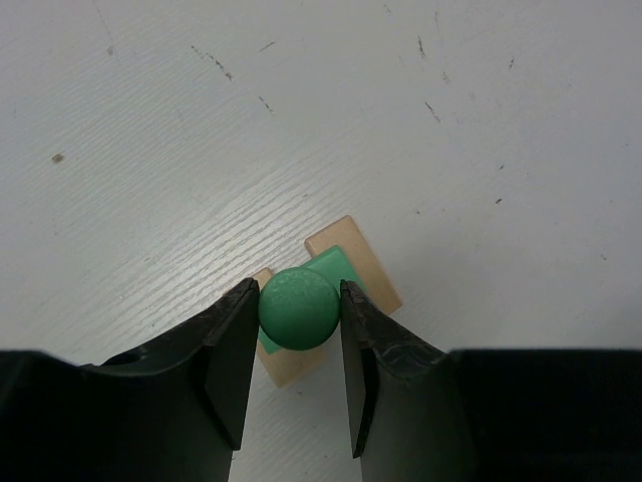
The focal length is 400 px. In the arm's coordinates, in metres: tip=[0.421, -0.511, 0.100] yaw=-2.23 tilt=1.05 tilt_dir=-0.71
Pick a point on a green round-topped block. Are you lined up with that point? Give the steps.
Green round-topped block: pixel (299, 300)
Going straight down, the gripper lands at: (299, 289)
Gap right in the image ≈ 0.000 m
Gap up in the image ≈ -0.005 m
Image right, in the arm's axes = (cos(yaw), sin(yaw)) = (cos(-2.23), sin(-2.23)) = (-0.612, -0.790)
Image up, in the arm's axes = (-sin(yaw), cos(yaw)) = (0.790, -0.612)
Move = gap right * image right + gap up * image up = 0.000 * (-0.612, -0.790) + (-0.005) * (0.790, -0.612) = (-0.004, 0.003) m
Target = tip + move = (0.421, -0.511) + (-0.004, 0.003) = (0.417, -0.508) m
Distance to move = sqrt((-0.004)^2 + 0.003^2) = 0.005 m
Lined up (within 0.02 m)? 0.005 < 0.02, so yes
